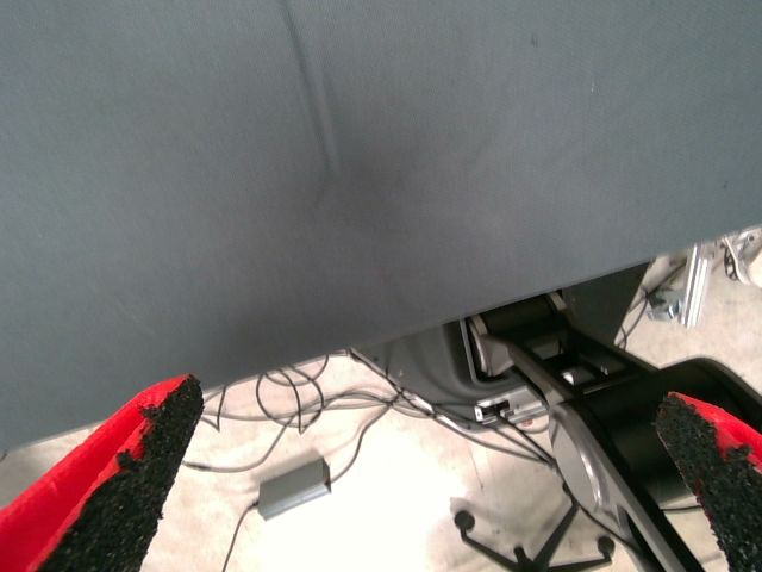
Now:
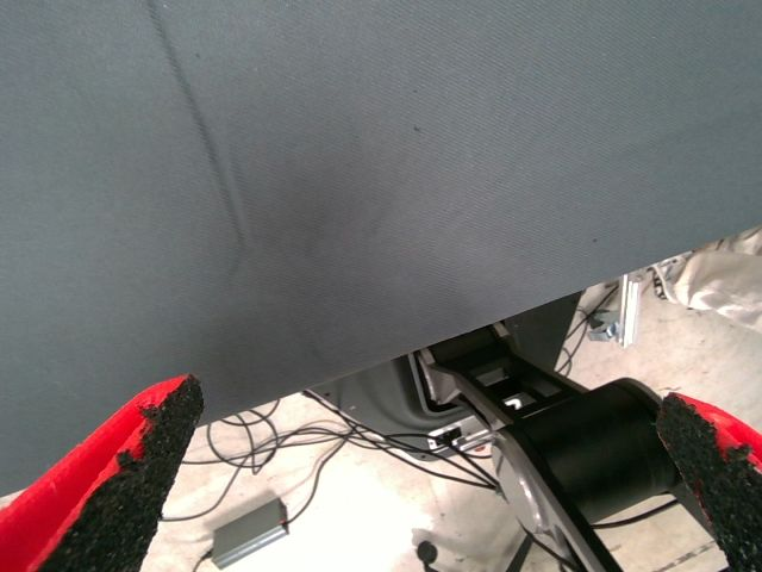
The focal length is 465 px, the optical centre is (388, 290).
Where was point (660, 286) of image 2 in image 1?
[731, 265]
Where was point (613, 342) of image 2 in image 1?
[675, 323]
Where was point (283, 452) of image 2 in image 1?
[328, 414]
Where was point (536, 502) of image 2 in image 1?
[598, 479]
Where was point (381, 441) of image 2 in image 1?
[428, 409]
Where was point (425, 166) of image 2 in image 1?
[539, 88]
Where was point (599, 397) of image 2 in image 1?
[670, 376]
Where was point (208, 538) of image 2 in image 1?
[255, 490]
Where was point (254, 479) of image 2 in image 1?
[299, 438]
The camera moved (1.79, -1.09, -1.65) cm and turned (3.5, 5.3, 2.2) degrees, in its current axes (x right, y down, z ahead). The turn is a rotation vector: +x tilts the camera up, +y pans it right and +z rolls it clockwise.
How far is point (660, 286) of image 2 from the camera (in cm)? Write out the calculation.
In image 1: (731, 265)
Lens distortion: small
Corrected for the turn = (731, 265) rotated by (-3.5, -5.3, -2.2) degrees = (667, 283)
Disparity in x = 667 - 660 = 7 px, too small to triangulate
Depth by eye ~ 132.0 cm
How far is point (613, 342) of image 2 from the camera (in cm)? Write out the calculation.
In image 1: (675, 323)
Lens distortion: small
Corrected for the turn = (675, 323) rotated by (-3.5, -5.3, -2.2) degrees = (621, 340)
Disparity in x = 621 - 613 = 8 px, too small to triangulate
Depth by eye ~ 135.5 cm
